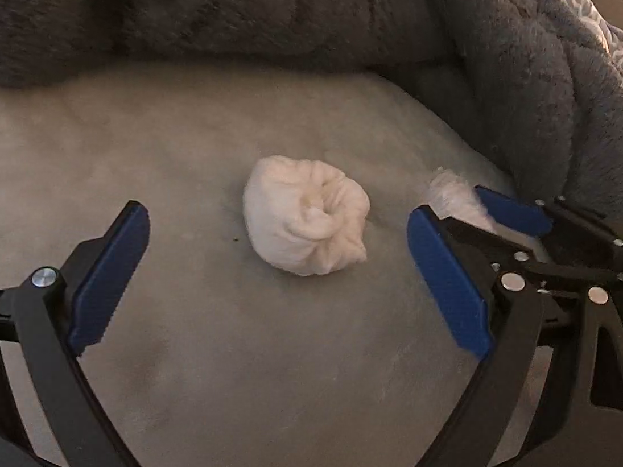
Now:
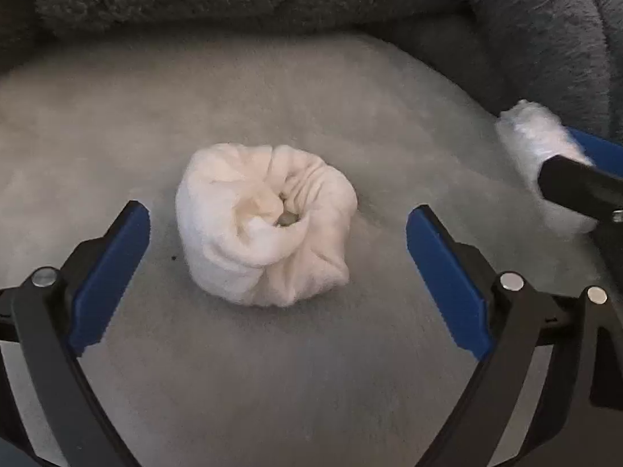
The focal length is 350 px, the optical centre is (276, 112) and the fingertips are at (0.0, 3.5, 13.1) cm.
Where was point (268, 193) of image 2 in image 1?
[316, 193]
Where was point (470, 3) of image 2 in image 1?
[463, 58]
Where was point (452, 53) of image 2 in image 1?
[445, 96]
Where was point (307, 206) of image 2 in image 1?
[334, 206]
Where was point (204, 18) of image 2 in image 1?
[256, 53]
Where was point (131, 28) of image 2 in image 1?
[189, 50]
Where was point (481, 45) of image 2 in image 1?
[469, 92]
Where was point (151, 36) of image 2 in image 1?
[205, 60]
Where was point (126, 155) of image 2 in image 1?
[190, 158]
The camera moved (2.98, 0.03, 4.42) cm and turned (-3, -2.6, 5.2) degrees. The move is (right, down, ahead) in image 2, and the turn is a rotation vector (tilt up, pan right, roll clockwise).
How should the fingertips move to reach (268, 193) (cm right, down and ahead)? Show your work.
Match in image 1: (316, 193)
Lens distortion: small
With the camera's turn undone = (316, 193) rotated by (3, 2.6, -5.2) degrees = (338, 170)
Parallax in x = 338 − 268 = 70 px
Pixels from centre = 338 − 276 = 62 px
Depth = (focal length × move right − pixels from centre × move ahead) ÷ parallax = (350 × 2.98 − 62 × 4.42) ÷ 70 = (1043 − 274.04) ÷ 70 = 768.96 ÷ 70 = 11.0 cm
Right of the camera = (x − centre x) × depth ÷ focal length = (268 − 276) × 11.0 ÷ 350 = -0.3 cm
Down from the camera = (y − centre y) × depth ÷ focal length = (193 − 112) × 11.0 ÷ 350 = 2.5 cm
From the fingertips = (right, down, depth) − fingertips = (-0.3, 2.5, 11.0) − (0.0, 3.5, 13.1) = (-0.3, -1.0, -2.1) cm
Would the fingertips close on that exact spot? maybe
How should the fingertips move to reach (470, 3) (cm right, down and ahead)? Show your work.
Match in image 1: (463, 58)
Lens distortion: too large to triangulate
Depth ≈ 19.7 cm
Right of the camera ≈ 12.8 cm
Down from the camera ≈ -7.2 cm
From the fingertips = (right, down, depth) − fingertips = (12.8, -7.2, 19.7) − (0.0, 3.5, 13.1) = (12.8, -10.7, 6.6) cm
Would the fingertips close on that exact spot? no
